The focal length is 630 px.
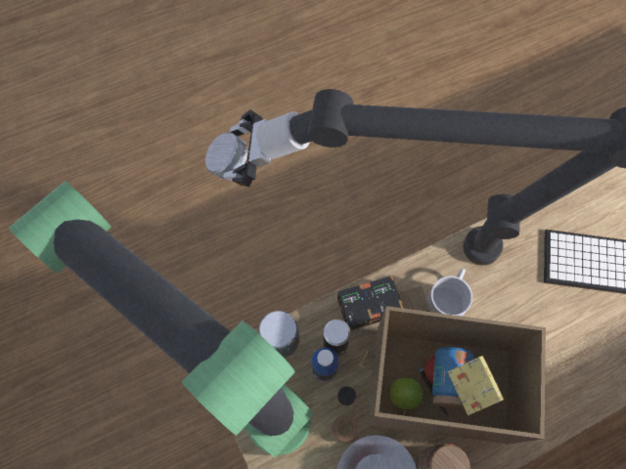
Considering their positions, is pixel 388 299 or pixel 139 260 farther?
pixel 388 299

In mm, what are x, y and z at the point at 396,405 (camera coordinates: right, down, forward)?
(171, 348, 1269)

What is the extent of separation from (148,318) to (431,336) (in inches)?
26.62

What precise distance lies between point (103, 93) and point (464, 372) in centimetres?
179.5

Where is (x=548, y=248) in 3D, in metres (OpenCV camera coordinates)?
(0.543, 0.033, 1.417)

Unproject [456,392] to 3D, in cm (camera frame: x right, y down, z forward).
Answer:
(27.4, 30.2, 118.2)

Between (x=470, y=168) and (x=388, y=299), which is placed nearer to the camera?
(x=388, y=299)

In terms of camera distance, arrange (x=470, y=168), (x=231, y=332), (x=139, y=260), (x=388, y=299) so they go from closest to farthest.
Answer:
1. (x=231, y=332)
2. (x=139, y=260)
3. (x=388, y=299)
4. (x=470, y=168)

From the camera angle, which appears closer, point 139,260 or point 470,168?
point 139,260

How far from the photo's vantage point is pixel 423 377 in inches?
52.05

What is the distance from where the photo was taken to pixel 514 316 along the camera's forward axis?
1377 millimetres

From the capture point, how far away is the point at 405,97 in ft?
7.738

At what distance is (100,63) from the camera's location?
2.421m

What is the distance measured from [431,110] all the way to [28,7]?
212.8cm

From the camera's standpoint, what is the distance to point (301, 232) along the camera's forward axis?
2169 mm

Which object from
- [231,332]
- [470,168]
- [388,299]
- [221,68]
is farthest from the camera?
[221,68]

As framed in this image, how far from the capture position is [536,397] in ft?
3.690

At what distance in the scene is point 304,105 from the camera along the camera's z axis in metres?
2.350

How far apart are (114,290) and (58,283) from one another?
4.486ft

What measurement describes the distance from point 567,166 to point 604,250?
479 mm

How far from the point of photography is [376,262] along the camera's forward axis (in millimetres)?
2126

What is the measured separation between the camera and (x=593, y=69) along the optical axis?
239.6 centimetres

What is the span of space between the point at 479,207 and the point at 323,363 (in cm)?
119.4
